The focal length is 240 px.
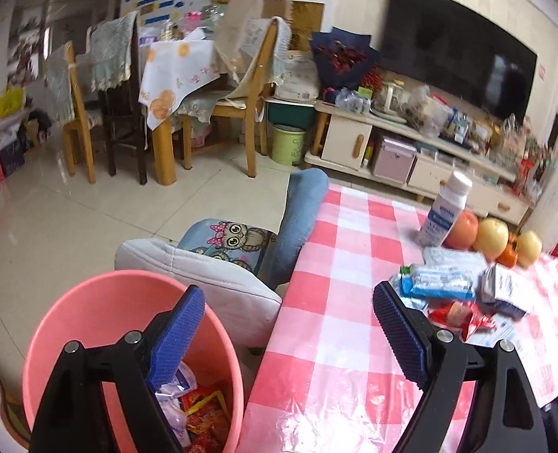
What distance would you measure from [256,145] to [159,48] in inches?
40.09

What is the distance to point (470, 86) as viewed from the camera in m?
1.025

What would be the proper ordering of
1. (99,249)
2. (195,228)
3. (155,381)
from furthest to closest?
(99,249) > (195,228) > (155,381)

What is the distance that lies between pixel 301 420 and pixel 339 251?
0.754 feet

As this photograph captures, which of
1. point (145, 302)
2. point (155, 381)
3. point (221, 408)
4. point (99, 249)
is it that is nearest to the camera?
point (155, 381)

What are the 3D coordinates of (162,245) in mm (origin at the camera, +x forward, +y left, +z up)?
(273, 142, -24)

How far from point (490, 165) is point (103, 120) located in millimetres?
2399

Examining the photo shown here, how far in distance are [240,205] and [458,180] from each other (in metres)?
1.011

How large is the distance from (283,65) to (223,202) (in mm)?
834

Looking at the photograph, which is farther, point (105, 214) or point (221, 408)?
point (105, 214)

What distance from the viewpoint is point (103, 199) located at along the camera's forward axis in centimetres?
109.2

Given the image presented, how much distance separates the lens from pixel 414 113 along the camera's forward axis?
1.138m

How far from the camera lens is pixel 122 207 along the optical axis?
1.066 meters

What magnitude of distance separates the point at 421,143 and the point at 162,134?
4.769ft

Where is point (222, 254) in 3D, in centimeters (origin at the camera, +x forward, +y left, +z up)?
(56.0, 13.3, -6.6)

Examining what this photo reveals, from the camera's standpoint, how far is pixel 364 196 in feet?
1.537

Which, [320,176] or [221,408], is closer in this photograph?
[221,408]

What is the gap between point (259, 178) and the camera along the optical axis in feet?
4.620

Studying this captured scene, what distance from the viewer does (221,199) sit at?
3.966 ft

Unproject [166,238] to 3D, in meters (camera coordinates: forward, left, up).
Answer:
(0.956, 0.477, -0.052)

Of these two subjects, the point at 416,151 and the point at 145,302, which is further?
the point at 416,151

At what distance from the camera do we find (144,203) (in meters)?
1.107

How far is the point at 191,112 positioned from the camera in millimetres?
1138
